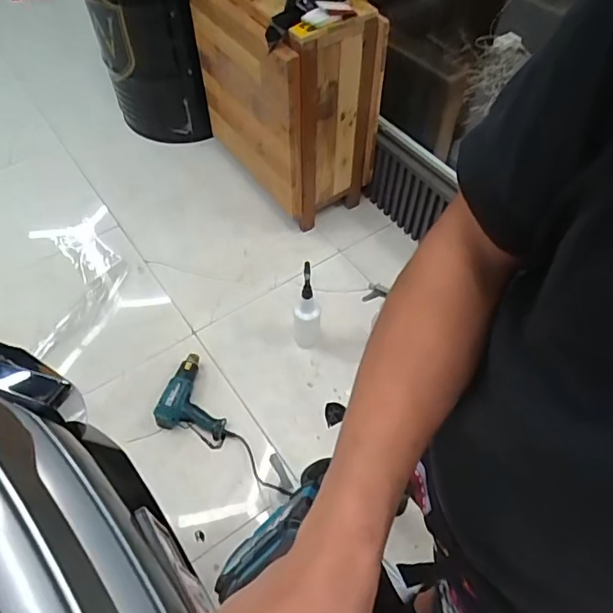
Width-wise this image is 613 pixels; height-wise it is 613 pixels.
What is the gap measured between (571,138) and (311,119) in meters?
1.460

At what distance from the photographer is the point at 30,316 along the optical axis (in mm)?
2062

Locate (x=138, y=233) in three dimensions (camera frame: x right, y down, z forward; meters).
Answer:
(-0.644, -0.281, 1.990)

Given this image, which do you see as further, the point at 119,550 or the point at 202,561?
the point at 202,561

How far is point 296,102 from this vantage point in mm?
1552

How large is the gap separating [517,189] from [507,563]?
0.827ft

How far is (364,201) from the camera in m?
2.061

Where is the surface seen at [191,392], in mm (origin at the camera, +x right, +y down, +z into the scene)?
(-352, 264, 1599)

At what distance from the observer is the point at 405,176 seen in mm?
1785

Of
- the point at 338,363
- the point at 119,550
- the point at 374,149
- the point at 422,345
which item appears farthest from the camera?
the point at 374,149

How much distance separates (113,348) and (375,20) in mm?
1267

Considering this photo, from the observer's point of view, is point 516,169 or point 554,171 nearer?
point 554,171

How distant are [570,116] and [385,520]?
0.813ft

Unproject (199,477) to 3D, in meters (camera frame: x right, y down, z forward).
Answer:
(-0.300, 0.478, 1.456)

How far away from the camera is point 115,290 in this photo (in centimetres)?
184.1

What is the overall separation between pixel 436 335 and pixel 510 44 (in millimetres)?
2073

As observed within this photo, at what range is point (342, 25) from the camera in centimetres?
142.4

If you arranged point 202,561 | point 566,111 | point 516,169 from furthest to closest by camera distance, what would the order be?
point 202,561
point 516,169
point 566,111

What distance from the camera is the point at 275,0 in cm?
156.3

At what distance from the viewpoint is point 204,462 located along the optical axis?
1.474 meters

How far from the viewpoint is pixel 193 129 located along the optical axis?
2.320 m

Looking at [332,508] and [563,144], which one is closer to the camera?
[563,144]

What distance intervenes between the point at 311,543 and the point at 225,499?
1.206m
